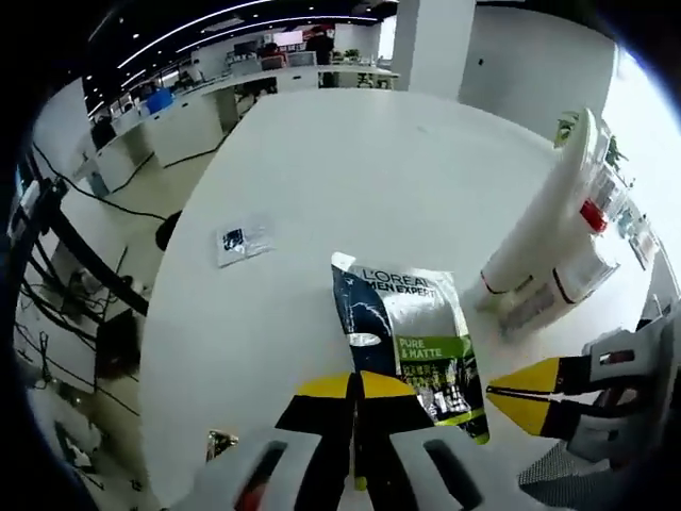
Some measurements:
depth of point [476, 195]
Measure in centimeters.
28.5 cm.

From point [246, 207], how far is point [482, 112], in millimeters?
1158 mm or so.

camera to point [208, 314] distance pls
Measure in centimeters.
Maybe 16.6 cm.

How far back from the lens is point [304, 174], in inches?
Somewhere near 11.3 in.

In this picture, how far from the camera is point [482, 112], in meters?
Roughly 0.760 m from the viewpoint.

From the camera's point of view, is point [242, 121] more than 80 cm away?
No.

